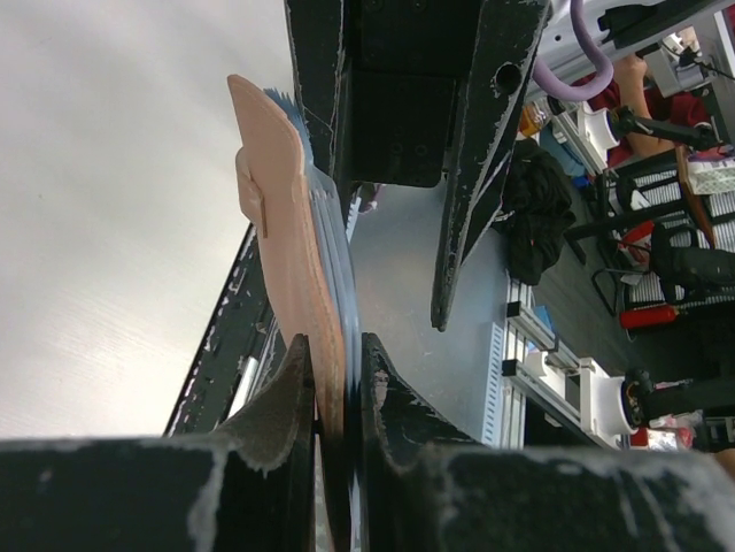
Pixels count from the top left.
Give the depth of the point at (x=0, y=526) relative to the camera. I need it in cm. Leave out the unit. 3.0
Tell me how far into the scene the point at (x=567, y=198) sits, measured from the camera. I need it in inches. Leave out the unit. 36.9
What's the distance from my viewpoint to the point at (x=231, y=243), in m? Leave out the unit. 0.501
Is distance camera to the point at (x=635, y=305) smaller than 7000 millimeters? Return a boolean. True
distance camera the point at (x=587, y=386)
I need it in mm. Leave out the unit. 1003
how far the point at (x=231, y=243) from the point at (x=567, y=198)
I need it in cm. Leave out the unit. 68.0
